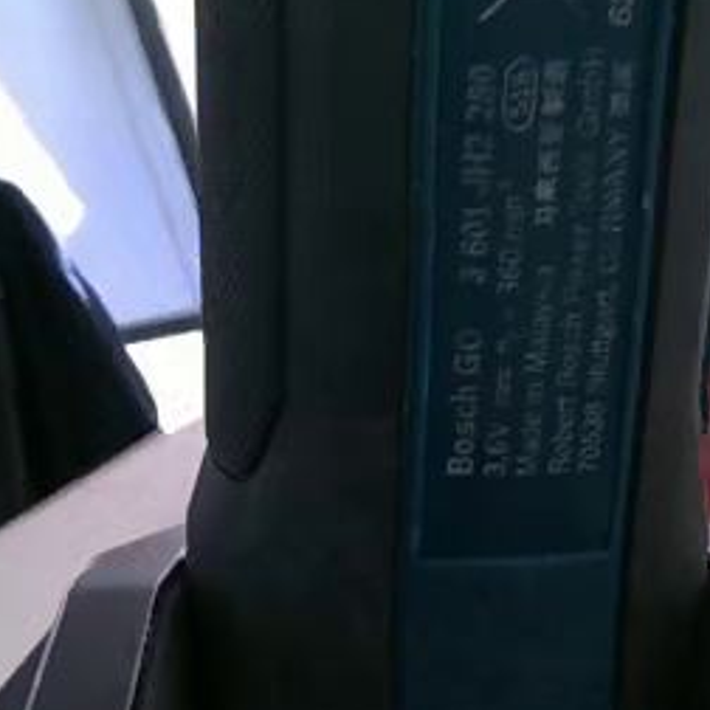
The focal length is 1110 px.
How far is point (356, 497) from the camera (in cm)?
6.9
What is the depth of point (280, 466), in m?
0.070
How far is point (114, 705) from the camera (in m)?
0.068
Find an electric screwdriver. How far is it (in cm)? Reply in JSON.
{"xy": [480, 52], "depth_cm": 6.0}
